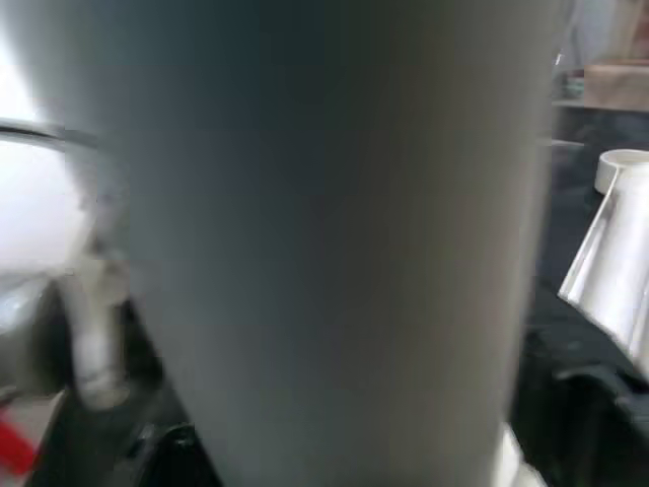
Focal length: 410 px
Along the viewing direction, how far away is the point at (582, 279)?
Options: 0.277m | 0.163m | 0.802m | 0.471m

0.277m

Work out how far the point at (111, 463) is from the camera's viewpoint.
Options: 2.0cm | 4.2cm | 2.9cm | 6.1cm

6.1cm

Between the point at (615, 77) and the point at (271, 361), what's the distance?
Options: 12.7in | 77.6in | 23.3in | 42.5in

42.5in

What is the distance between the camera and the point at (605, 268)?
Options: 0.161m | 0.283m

0.283m

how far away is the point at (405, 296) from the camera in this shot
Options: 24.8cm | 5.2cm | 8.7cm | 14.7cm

5.2cm

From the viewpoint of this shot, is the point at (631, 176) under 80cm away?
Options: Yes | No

Yes

